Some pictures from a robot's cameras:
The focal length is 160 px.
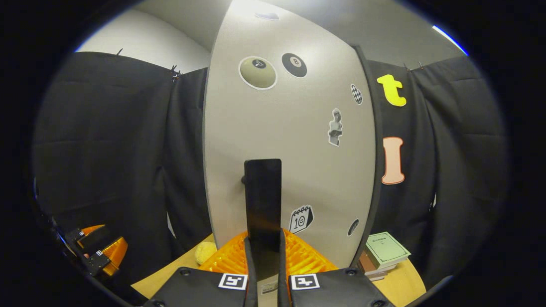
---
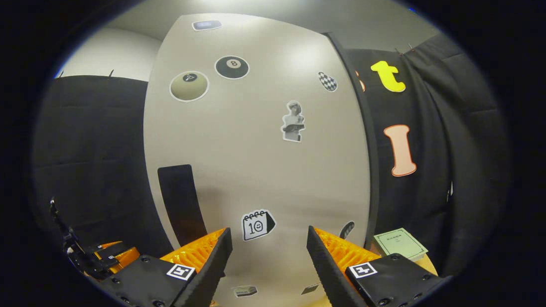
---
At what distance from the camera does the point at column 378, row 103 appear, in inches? Roughly 26.4 inches
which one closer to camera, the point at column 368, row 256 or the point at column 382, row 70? The point at column 368, row 256
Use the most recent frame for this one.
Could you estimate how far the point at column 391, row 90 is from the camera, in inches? Roughly 25.6 inches
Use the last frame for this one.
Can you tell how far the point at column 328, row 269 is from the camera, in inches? Roughly 2.7 inches
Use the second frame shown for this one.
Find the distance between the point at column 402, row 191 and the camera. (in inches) Roughly 23.4 inches
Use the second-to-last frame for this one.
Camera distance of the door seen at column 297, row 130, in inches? Roughly 6.7 inches
